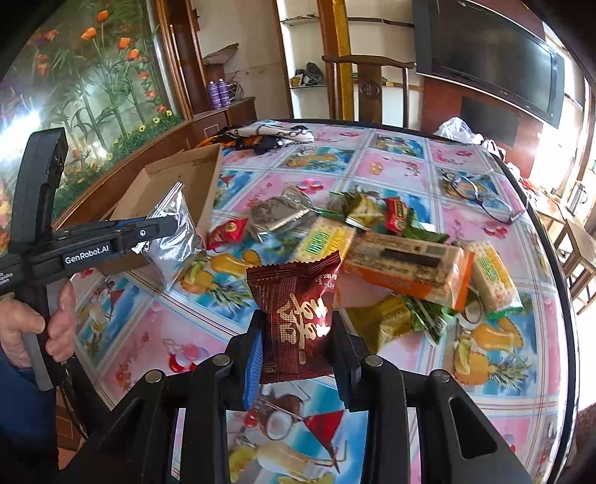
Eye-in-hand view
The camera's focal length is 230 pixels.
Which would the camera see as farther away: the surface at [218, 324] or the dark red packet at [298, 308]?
the surface at [218, 324]

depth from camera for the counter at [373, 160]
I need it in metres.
0.397 m

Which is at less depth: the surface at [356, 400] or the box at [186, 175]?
the surface at [356, 400]

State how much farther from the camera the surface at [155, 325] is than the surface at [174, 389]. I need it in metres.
0.147 m

